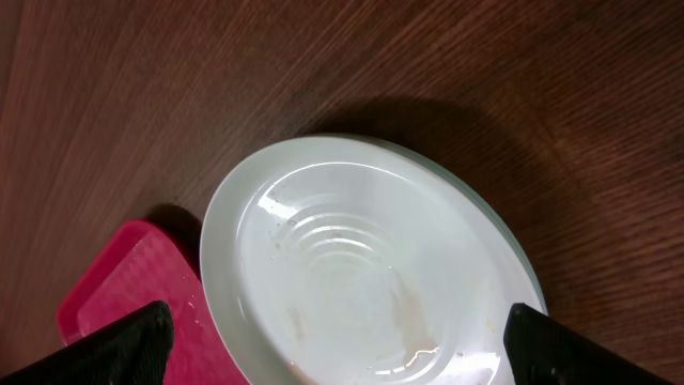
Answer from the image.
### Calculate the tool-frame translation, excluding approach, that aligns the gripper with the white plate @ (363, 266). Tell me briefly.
Shift 0.013 meters right and 0.043 meters down.

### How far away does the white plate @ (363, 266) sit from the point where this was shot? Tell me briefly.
Approximately 0.185 meters.

